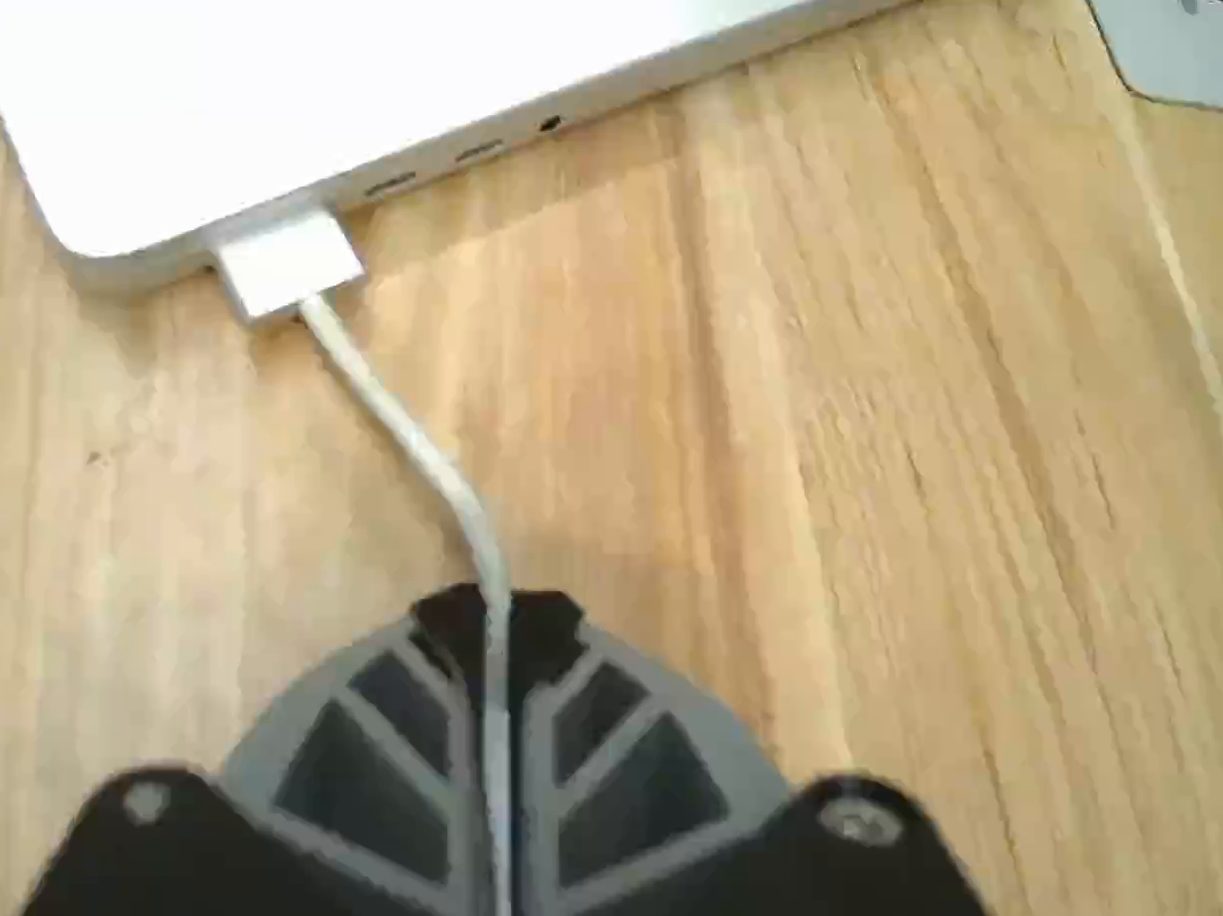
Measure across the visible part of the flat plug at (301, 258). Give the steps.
Real size ≈ 1.8 cm
Opposite edges: (225, 289), (349, 239)
Apparent size = √((349 − 225)² + (289 − 239)²) = 134 px
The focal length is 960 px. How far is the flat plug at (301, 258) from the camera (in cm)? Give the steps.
Depth = focal length × real size / apparent size = 960 × 1.8 / 134 = 12.9 cm
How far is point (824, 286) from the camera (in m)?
0.162
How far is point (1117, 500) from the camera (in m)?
0.159
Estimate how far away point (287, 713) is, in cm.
9.3
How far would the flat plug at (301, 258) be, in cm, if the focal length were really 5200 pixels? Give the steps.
Depth = focal length × real size / apparent size = 5200 × 1.8 / 134 = 69.9 cm
